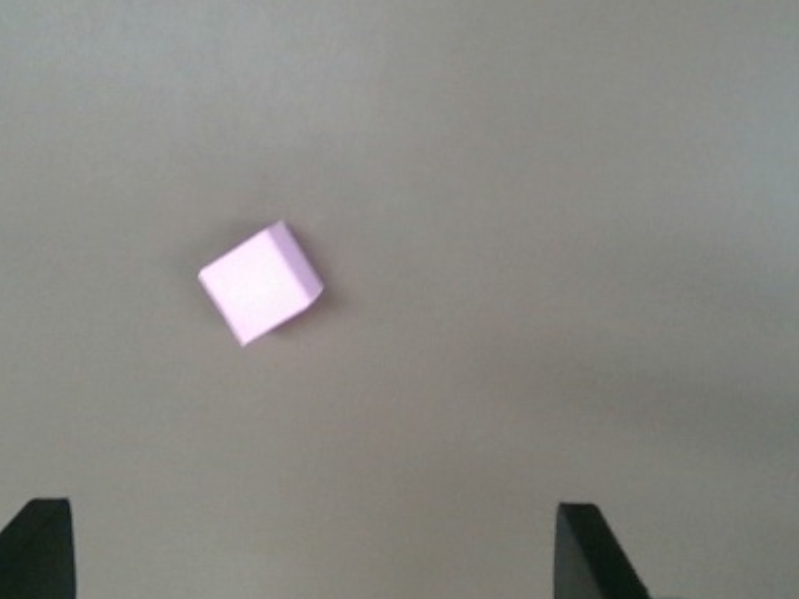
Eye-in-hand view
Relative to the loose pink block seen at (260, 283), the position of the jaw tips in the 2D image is lower.
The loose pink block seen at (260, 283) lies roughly 42.5 centimeters from the fingertips.
